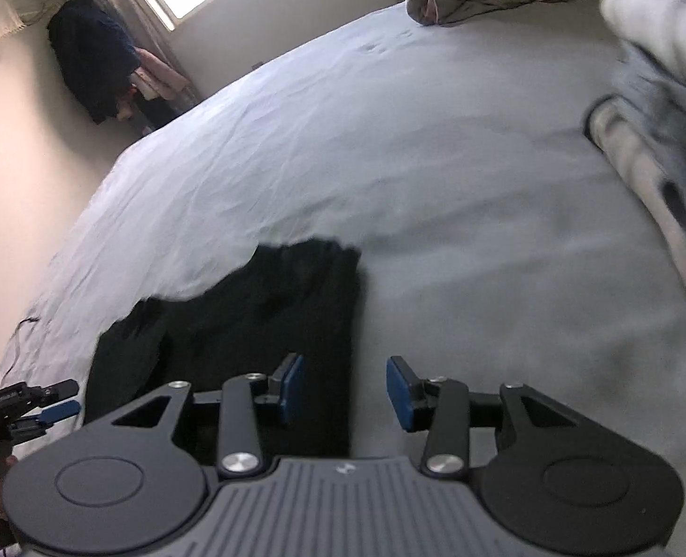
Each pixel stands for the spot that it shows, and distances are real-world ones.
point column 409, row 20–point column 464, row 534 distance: 86.9 centimetres
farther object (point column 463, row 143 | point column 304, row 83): Point column 304, row 83
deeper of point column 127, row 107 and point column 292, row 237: Point column 127, row 107
